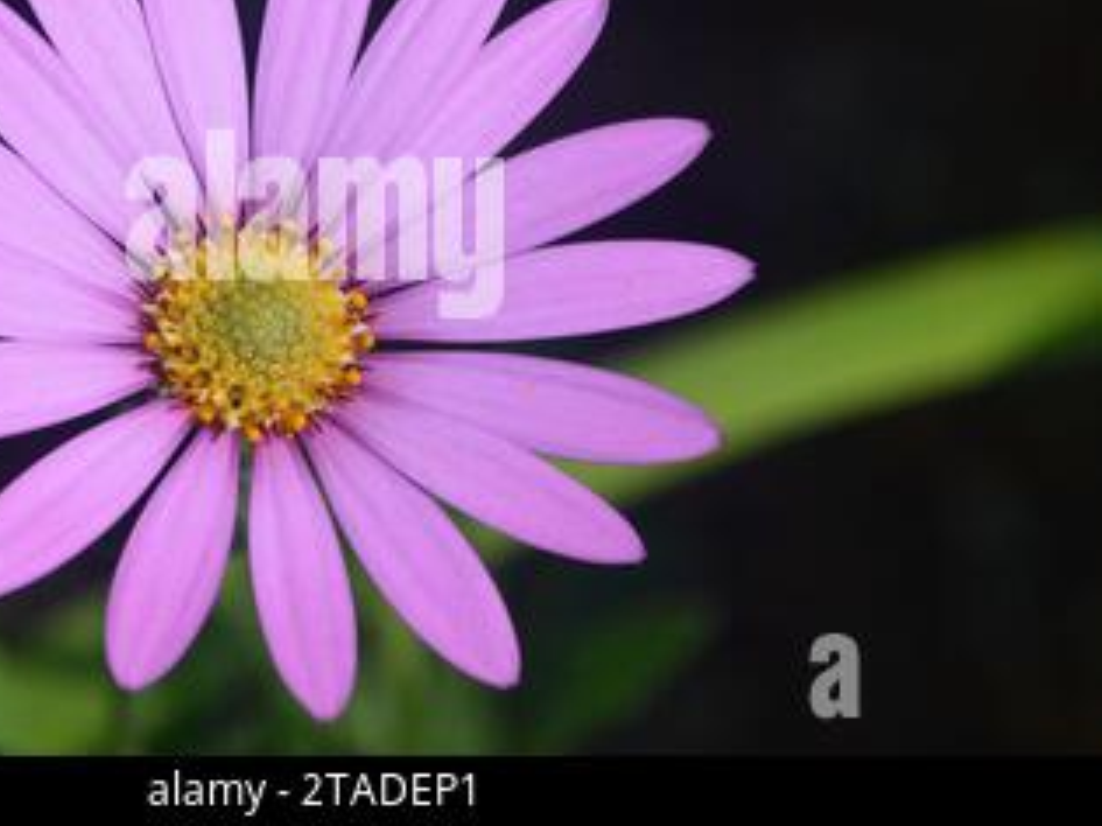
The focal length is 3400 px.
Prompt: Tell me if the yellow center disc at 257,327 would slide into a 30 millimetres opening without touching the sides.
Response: Yes.

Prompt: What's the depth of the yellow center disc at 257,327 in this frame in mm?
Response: 237

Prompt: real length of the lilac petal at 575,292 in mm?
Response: 24

